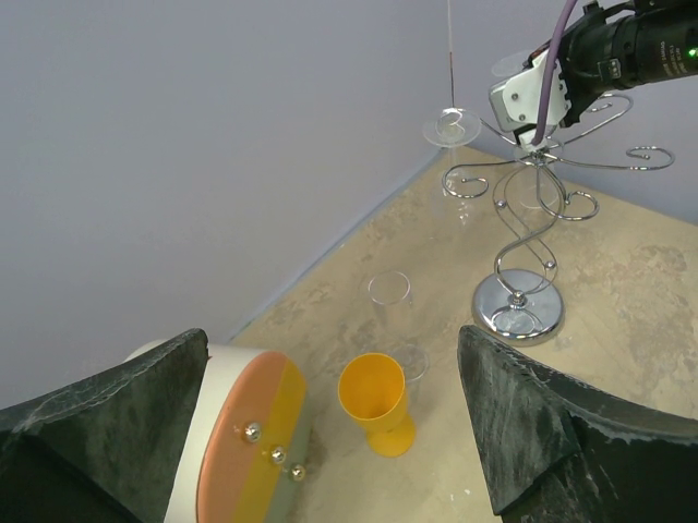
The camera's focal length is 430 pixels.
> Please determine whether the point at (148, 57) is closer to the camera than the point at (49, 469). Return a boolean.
false
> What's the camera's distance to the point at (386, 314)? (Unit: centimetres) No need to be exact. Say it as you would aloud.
seventy-six centimetres
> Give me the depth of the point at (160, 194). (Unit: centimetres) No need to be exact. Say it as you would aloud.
sixty-one centimetres
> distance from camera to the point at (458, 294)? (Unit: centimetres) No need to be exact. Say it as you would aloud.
seventy-six centimetres
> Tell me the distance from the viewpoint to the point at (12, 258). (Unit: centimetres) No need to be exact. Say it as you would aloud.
fifty-one centimetres
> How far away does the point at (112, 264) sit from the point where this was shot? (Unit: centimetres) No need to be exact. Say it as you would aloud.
sixty centimetres
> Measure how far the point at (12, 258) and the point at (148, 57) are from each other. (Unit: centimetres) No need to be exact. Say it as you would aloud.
thirty centimetres
